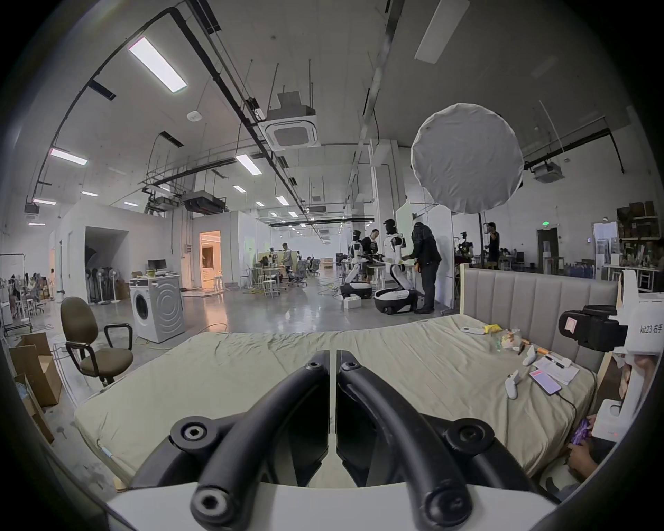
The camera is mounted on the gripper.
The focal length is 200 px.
1. I want the depth gap: how far behind the point at <204, 303> is the point at <209, 241> (meters)?
2.33 m.
2. Estimate the extra distance from the camera to the point at <462, 196> compared with the point at <452, 115>. Report lengths in meters.
0.37 m.
3. Report the depth value at the point at <275, 310>. Report lengths in meters.
3.85 m.
